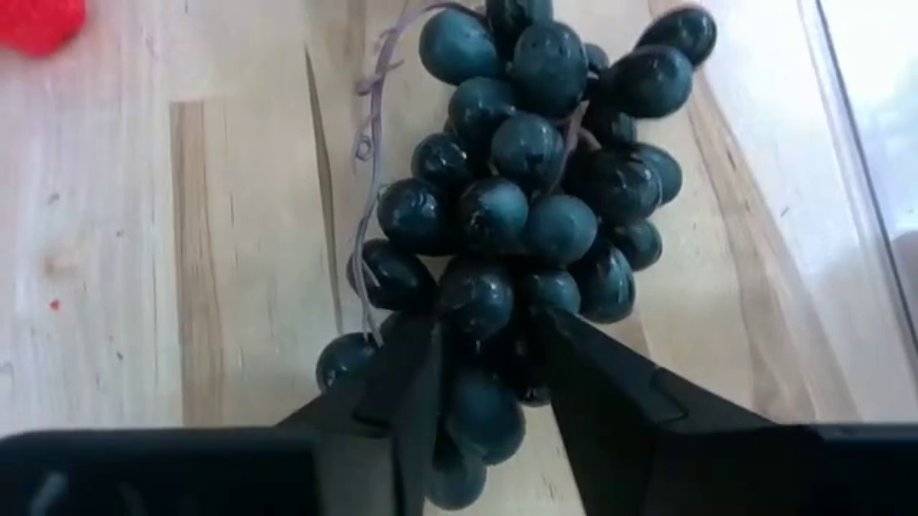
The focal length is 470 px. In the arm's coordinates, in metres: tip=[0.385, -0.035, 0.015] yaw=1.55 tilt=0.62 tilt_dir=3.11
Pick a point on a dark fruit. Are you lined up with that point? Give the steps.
Dark fruit: pixel (456, 50)
Where the gripper would land if lowered vertically: (500, 334)
Offset right in the picture: about -0.010 m
Offset up in the picture: about 0.068 m
Picture right, in the arm's axes = (cos(yaw), sin(yaw)) = (cos(1.55), sin(1.55)) = (0.021, 1.000)
Picture up, in the arm's axes = (-sin(yaw), cos(yaw)) = (-1.000, 0.021)
Move = offset right * picture right + offset up * picture up = -0.010 * (0.021, 1.000) + 0.068 * (-1.000, 0.021) = (-0.068, -0.009) m
New position = tip + move = (0.385, -0.035) + (-0.068, -0.009) = (0.317, -0.044) m
Length of the move = sqrt((-0.068)^2 + (-0.009)^2) = 0.069 m
Lined up (within 0.02 m)? 0.069 >= 0.02, so no
